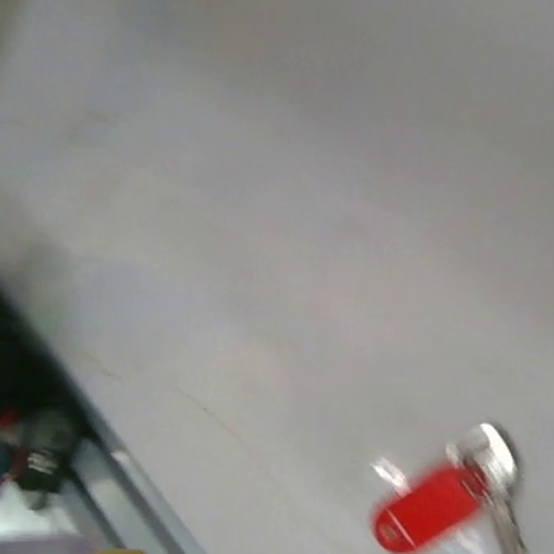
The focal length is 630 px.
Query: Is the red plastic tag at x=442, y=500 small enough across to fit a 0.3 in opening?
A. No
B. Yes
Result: A.
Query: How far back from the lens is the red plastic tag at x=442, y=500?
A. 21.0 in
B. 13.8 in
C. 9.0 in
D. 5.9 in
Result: C.
